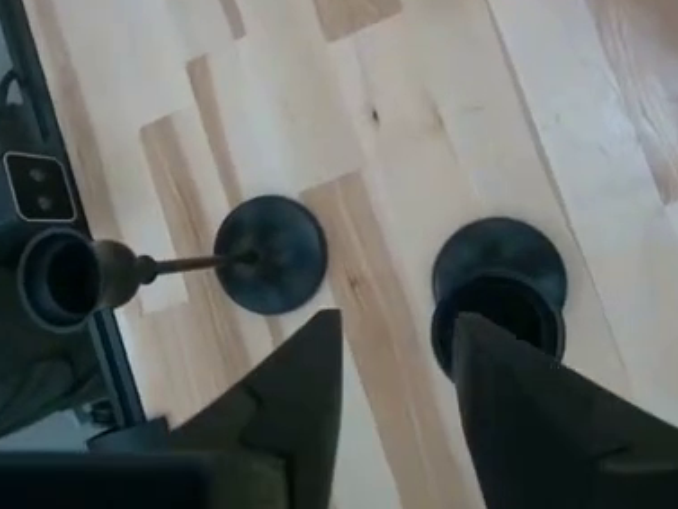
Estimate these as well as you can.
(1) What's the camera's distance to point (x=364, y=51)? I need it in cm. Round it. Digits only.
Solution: 32
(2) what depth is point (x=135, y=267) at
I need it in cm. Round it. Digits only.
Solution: 20
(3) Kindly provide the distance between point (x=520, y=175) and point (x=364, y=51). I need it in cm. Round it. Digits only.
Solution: 11
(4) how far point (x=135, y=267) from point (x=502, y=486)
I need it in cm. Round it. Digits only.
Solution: 15
